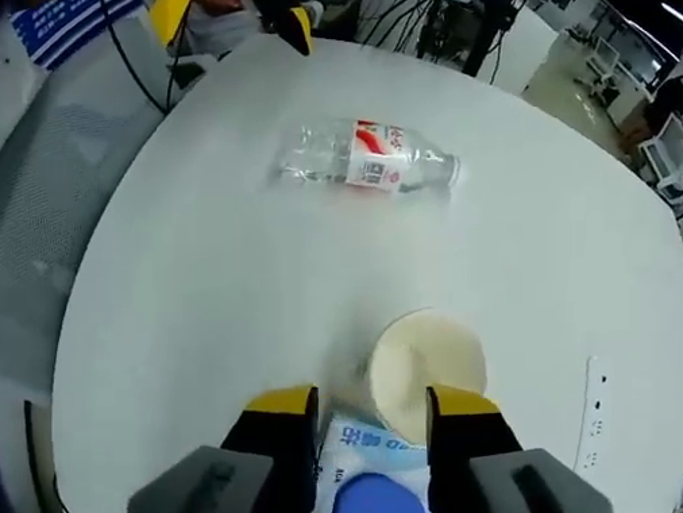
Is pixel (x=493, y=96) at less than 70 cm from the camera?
Yes.
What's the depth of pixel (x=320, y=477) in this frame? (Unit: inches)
About 6 in from the camera.
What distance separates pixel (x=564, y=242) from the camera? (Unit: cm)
The camera is 27 cm from pixel (x=564, y=242).
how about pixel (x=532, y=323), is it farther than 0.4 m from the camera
No.
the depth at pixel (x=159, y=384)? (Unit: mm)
About 182 mm.
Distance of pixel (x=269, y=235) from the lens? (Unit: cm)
It's about 24 cm away.
